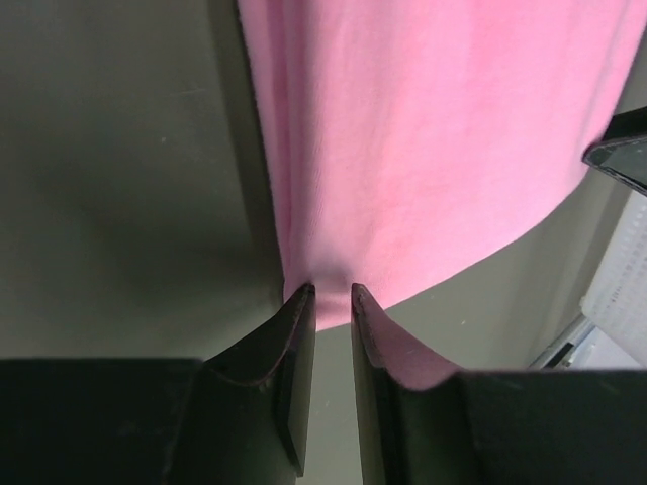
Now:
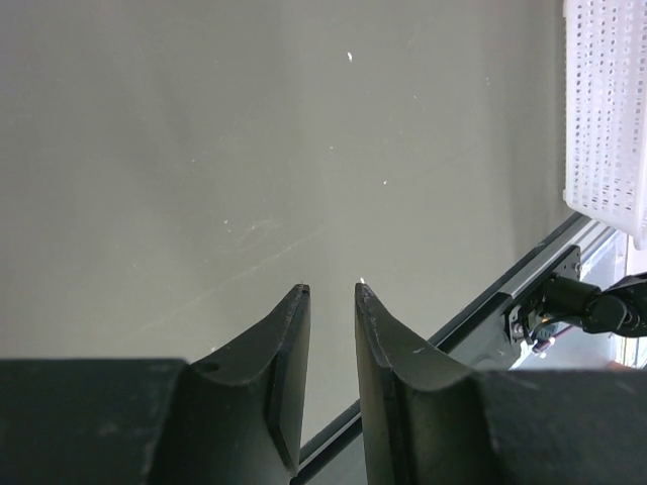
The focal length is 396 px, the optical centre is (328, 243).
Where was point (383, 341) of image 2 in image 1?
on the gripper
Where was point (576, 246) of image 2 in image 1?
[571, 343]
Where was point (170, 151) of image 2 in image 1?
hidden
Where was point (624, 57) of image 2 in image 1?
out of view
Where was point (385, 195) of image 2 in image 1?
[459, 335]
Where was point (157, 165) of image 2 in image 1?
hidden
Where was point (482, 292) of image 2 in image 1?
hidden
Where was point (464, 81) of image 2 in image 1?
[563, 207]
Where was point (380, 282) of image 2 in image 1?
hidden
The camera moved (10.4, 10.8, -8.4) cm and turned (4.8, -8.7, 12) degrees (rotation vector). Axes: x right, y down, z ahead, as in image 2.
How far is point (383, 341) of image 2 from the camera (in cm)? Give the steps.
In image 1: it moves with the camera, so can't triangulate
Depth by eye ~ 9.0 cm
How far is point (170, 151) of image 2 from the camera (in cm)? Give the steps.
In image 1: hidden, so can't triangulate
Depth by eye ~ 23.7 cm
